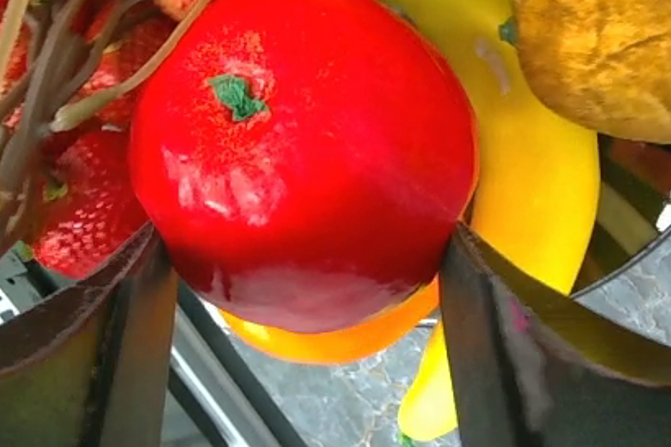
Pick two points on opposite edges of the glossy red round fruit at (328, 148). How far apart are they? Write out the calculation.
True size ≈ 7.4 cm
Edges: (191, 286), (433, 44)
Apparent size = √((433 - 191)² + (286 - 44)²) = 342 px
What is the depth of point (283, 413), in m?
0.332
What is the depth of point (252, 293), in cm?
13.2
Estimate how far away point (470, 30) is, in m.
0.162
